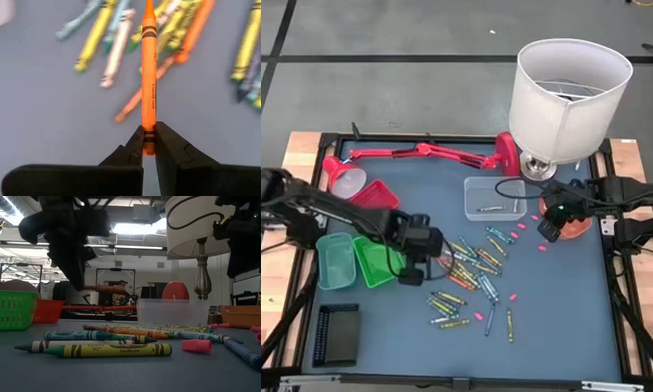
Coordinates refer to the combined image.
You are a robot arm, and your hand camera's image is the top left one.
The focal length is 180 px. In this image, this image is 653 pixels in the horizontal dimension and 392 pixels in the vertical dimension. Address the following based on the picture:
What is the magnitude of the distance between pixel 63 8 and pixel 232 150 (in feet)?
0.730

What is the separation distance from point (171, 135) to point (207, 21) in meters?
0.141

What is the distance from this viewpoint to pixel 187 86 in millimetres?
175

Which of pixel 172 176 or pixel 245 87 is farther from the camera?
pixel 245 87

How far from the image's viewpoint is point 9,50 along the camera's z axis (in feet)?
0.605

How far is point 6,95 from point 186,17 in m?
0.202

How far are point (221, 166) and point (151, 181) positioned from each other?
0.153m

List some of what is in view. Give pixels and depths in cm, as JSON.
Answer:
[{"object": "orange crayon", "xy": [149, 76], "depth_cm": 9.9}]

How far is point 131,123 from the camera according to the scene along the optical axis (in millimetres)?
177

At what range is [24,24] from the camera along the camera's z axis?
7.23 inches

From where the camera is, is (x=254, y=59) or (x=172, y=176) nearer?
(x=172, y=176)

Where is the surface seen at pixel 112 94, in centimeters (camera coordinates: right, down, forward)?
(-1.8, -0.3, 17.8)

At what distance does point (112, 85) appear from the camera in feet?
0.585

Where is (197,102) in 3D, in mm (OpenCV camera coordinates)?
(66, 5, 174)

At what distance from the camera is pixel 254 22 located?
16.5 centimetres

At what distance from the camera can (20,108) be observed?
0.602 ft

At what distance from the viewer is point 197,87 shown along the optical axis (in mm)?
174
